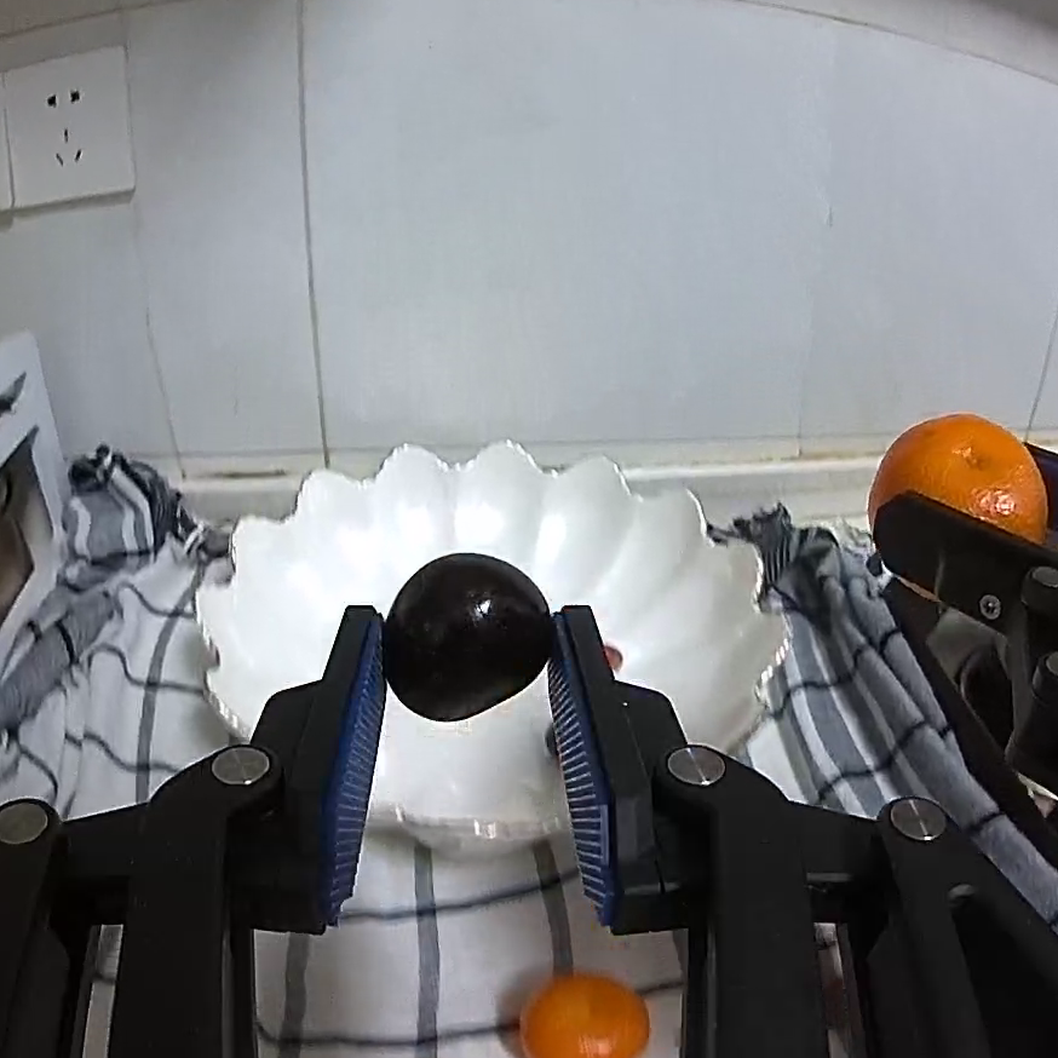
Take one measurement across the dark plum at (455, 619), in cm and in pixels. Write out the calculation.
Real size ≈ 2.6 cm
Endpoints: (427, 564), (498, 705)
Size in the image = √((498 - 427)² + (705 - 564)²) = 158 px
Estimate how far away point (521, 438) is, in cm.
50.0
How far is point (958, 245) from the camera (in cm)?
44.8
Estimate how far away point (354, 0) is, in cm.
36.7
